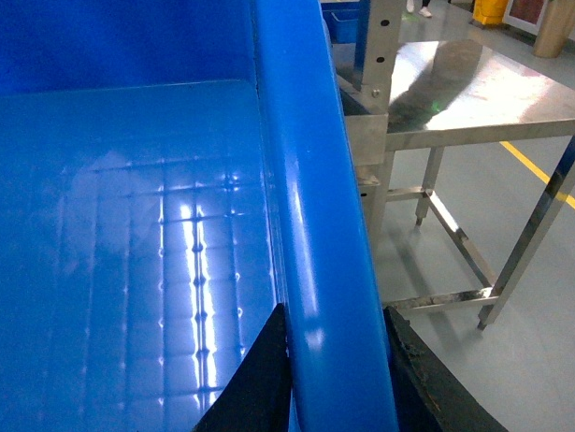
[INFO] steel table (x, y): [475, 97]
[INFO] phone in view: Nope.
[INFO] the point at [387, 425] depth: 67 millimeters.
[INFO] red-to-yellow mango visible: Nope.
